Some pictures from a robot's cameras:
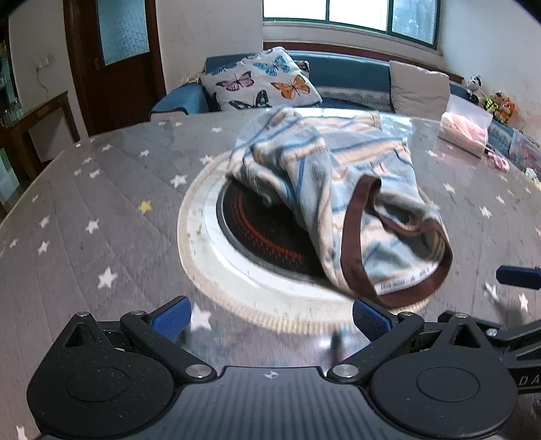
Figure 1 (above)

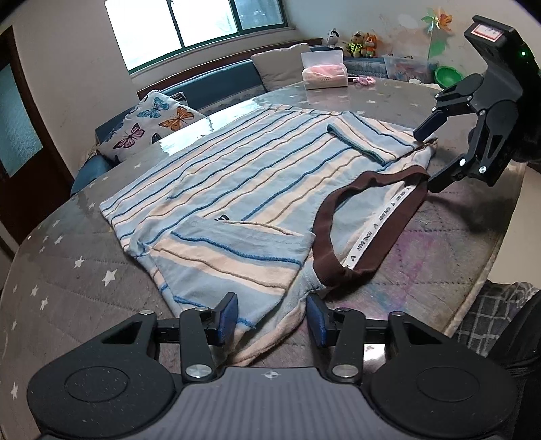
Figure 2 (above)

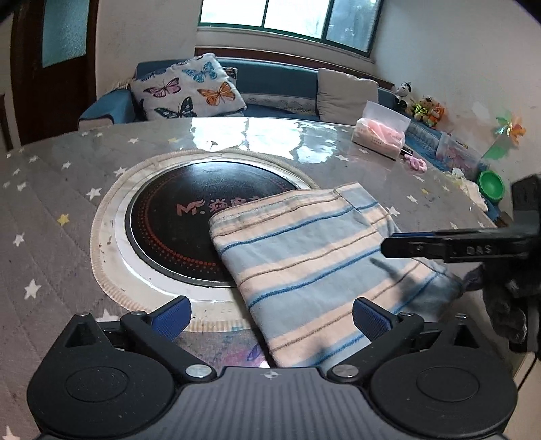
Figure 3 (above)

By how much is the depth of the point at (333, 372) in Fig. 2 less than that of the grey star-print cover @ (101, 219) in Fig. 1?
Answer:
206 mm.
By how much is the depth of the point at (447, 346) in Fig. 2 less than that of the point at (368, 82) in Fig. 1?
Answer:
1468 mm.
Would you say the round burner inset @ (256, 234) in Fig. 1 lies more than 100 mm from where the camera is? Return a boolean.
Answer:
True
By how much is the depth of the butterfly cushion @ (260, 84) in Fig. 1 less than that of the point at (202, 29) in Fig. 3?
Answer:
371 mm.
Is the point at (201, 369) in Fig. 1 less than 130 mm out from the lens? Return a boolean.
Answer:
True
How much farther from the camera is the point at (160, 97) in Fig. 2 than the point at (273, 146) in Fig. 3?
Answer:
963 mm.
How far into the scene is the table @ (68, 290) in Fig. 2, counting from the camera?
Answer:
249 mm.
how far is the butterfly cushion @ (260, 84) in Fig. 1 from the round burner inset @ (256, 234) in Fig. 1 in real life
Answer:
1363 mm.
